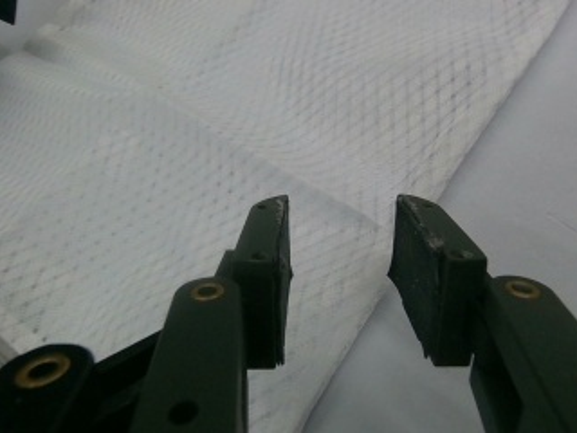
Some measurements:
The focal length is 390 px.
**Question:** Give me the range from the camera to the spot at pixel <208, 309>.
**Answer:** about 6.6 centimetres

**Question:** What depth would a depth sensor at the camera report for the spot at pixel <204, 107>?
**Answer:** about 20.4 centimetres

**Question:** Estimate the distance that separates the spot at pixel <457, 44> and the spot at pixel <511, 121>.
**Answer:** about 5.0 centimetres

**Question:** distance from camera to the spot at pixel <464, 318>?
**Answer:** about 7.2 centimetres

